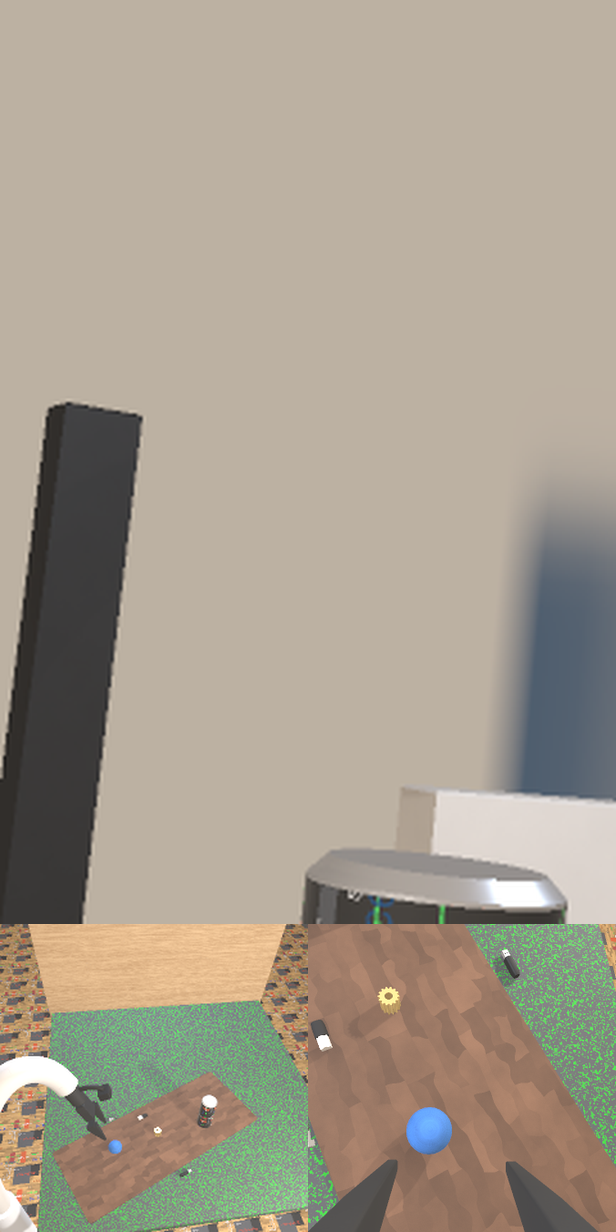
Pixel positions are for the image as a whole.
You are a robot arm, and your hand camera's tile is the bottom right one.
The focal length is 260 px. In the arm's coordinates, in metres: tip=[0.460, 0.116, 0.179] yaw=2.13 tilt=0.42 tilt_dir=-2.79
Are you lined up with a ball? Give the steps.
Ball: pixel (429, 1130)
Going straight down, the gripper lands at: (437, 1154)
Gap right in the picture ~ -0.010 m
Gap up in the picture ~ 0.023 m
Picture right, in the arm's axes = (cos(yaw), sin(yaw)) = (cos(2.13), sin(2.13)) = (-0.531, 0.848)
Picture up, in the arm's axes = (-sin(yaw), cos(yaw)) = (-0.848, -0.531)
Move = gap right * picture right + gap up * picture up = -0.010 * (-0.531, 0.848) + 0.023 * (-0.848, -0.531) = (-0.014, -0.021) m
Goal = tip + move = (0.460, 0.116) + (-0.014, -0.021) = (0.446, 0.095) m
Distance to move = sqrt((-0.014)**2 + (-0.021)**2) = 0.025 m
Lined up (within 0.02 m)? 0.025 >= 0.02, so no
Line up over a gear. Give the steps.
Gear: pixel (389, 1004)
Going straight down, the gripper lands at: (437, 1154)
Gap right in the picture ~ -0.062 m
Gap up in the picture ~ 0.164 m
Picture right, in the arm's axes = (cos(yaw), sin(yaw)) = (cos(2.13), sin(2.13)) = (-0.531, 0.848)
Picture up, in the arm's axes = (-sin(yaw), cos(yaw)) = (-0.848, -0.531)
Move = gap right * picture right + gap up * picture up = -0.062 * (-0.531, 0.848) + 0.164 * (-0.848, -0.531) = (-0.106, -0.140) m
Goal = tip + move = (0.460, 0.116) + (-0.106, -0.140) = (0.354, -0.024) m
Distance to move = sqrt((-0.106)**2 + (-0.140)**2) = 0.176 m
Lined up before the move (within 0.02 m)? 0.176 >= 0.02, so no
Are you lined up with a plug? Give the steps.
Plug: pixel (321, 1034)
Going straight down, the gripper lands at: (437, 1154)
Gap right in the picture ~ -0.135 m
Gap up in the picture ~ 0.125 m
Picture right, in the arm's axes = (cos(yaw), sin(yaw)) = (cos(2.13), sin(2.13)) = (-0.531, 0.848)
Picture up, in the arm's axes = (-sin(yaw), cos(yaw)) = (-0.848, -0.531)
Move = gap right * picture right + gap up * picture up = -0.135 * (-0.531, 0.848) + 0.125 * (-0.848, -0.531) = (-0.034, -0.181) m
Goal = tip + move = (0.460, 0.116) + (-0.034, -0.181) = (0.426, -0.065) m
Distance to move = sqrt((-0.034)**2 + (-0.181)**2) = 0.184 m
Lined up (within 0.02 m)? 0.184 >= 0.02, so no
